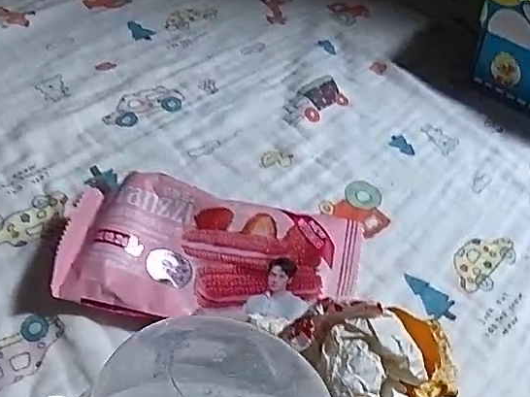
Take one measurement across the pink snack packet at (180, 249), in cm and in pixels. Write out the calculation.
True span ≈ 13.1 cm
Endpoints: (65, 227), (354, 284)
Span in pixels = √((354 - 65)² + (284 - 227)²) = 295 px
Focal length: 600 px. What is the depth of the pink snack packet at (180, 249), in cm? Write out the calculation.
Distance from the camera = focal length × true span / span in pixels = 600 × 13.1 / 295 = 26.6 cm
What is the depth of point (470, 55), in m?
0.427
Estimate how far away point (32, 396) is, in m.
0.228
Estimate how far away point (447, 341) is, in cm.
24.8
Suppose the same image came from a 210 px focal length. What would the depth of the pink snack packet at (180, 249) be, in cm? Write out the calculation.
Distance from the camera = focal length × true span / span in pixels = 210 × 13.1 / 295 = 9.3 cm
